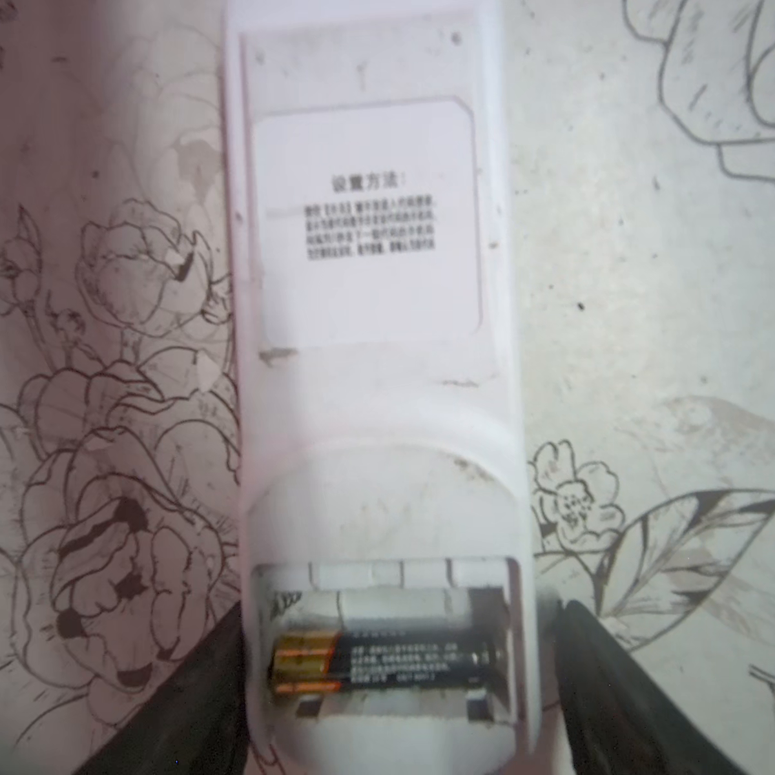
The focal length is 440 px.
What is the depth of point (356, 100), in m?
0.082
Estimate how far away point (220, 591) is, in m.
0.101
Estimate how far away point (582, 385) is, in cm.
9.6
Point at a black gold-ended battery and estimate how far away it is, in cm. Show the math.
Pixel: (322, 663)
Edge pixels: (271, 663), (497, 657)
Size in the image = sqrt((497 - 271)^2 + (663 - 657)^2) = 226 px
Real size ≈ 4.1 cm
Distance from the camera = focal length * real size / size in the image = 440 * 4.1 / 226 = 8.0 cm
